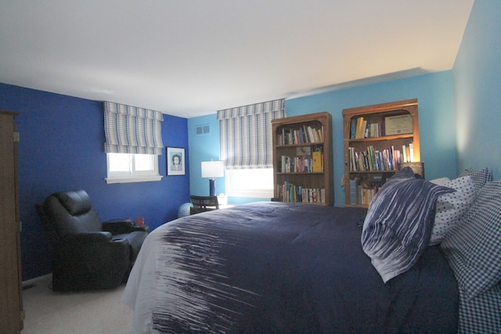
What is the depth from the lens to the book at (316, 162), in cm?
338.9
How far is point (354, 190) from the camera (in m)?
3.066
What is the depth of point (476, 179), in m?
1.340
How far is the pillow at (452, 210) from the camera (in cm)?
97.9
